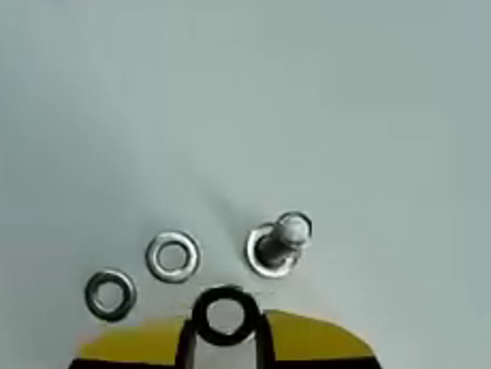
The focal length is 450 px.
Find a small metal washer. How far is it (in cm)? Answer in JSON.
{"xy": [171, 276], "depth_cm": 16.3}
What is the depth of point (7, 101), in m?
0.19
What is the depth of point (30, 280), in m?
0.16
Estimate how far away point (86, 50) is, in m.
0.20
